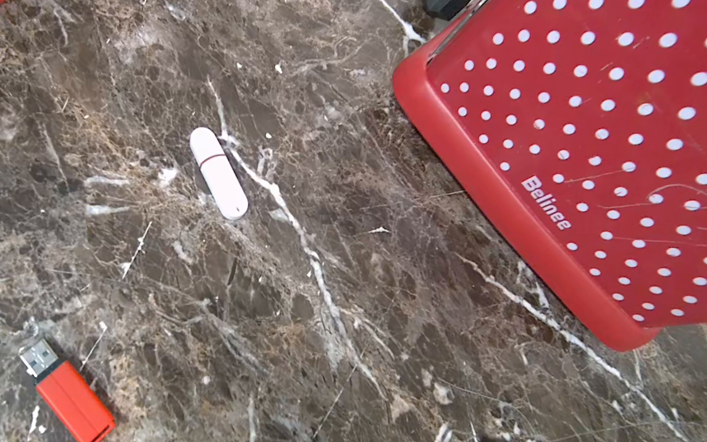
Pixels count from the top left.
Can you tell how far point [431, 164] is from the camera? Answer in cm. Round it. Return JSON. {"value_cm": 36}
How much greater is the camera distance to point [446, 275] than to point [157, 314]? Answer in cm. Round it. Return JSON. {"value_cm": 11}
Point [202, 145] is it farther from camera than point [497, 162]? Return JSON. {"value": false}
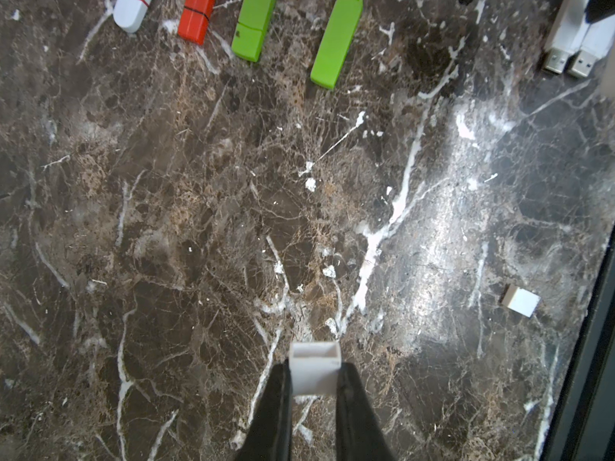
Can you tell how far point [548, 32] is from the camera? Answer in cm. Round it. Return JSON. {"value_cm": 17}
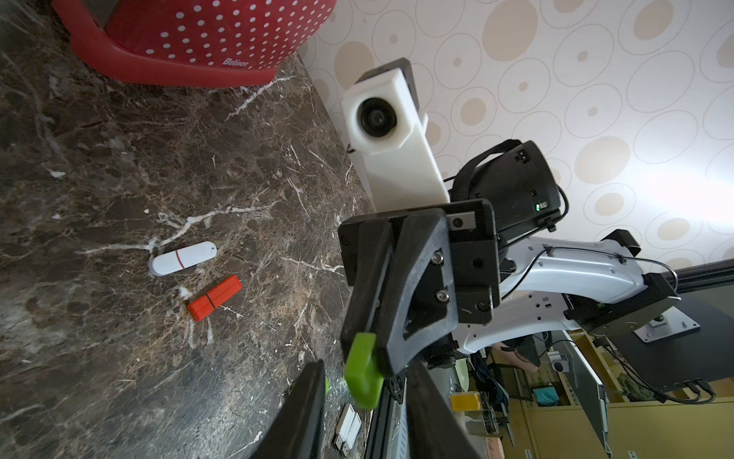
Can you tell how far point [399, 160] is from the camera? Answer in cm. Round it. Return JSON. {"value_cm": 16}
